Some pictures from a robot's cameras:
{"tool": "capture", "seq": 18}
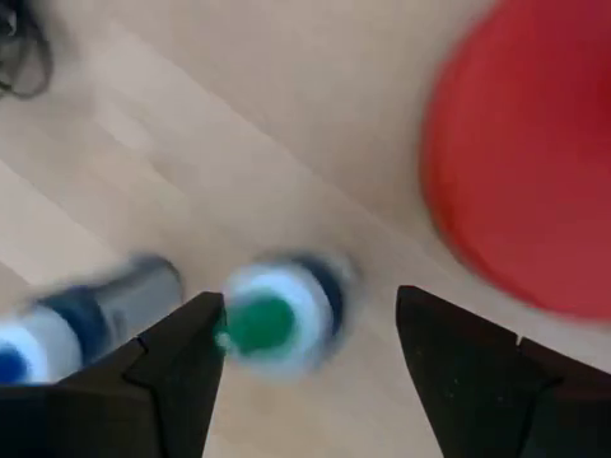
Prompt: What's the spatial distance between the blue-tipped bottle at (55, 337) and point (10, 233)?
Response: 4.2 inches

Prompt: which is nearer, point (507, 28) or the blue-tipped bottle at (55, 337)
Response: The blue-tipped bottle at (55, 337)

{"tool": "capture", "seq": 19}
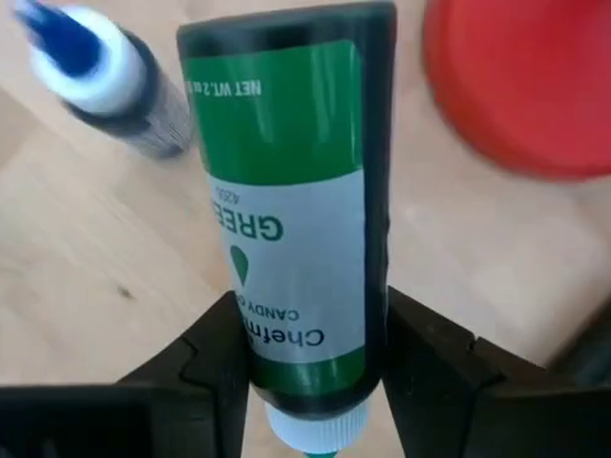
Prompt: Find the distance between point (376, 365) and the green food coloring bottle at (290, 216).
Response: 1.7 inches

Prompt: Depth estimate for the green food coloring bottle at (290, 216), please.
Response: 2.6 inches

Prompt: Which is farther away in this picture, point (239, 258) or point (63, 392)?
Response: Point (239, 258)

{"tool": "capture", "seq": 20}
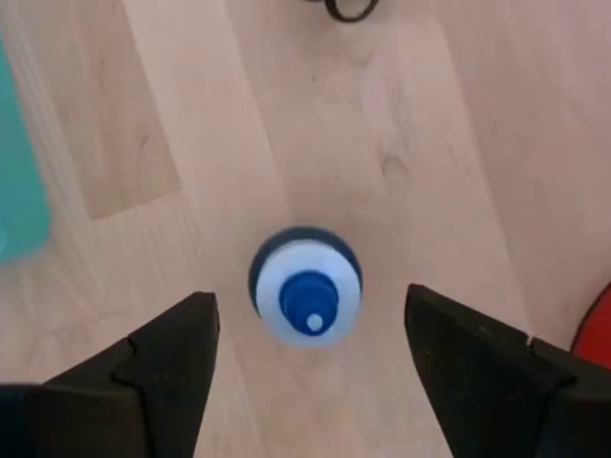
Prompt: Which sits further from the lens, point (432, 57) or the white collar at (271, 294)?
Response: Point (432, 57)

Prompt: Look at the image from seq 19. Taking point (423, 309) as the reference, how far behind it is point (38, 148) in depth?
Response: 4.4 inches

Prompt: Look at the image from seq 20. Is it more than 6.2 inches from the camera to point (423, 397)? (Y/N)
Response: Y

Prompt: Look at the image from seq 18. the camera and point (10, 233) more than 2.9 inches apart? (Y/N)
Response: Y

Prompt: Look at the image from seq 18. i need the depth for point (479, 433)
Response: 2.9 inches

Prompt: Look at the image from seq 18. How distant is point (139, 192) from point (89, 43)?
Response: 2.7 inches

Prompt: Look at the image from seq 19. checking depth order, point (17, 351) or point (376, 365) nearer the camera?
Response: Point (376, 365)

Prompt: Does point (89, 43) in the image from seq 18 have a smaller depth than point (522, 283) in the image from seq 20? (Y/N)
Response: Y

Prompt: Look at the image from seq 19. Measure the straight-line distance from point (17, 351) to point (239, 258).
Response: 7.8 inches

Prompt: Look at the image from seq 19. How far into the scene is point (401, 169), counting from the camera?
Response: 8.5 inches

